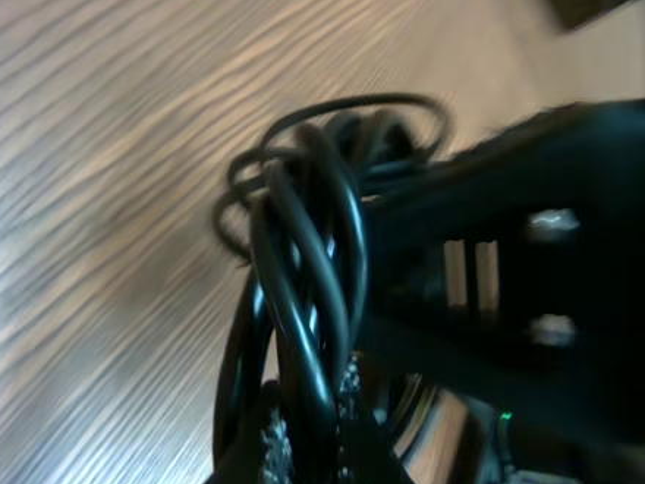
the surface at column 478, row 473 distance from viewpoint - 0.407m
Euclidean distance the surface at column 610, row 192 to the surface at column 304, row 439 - 0.069m
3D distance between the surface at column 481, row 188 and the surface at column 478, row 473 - 0.391m
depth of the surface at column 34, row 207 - 0.208m
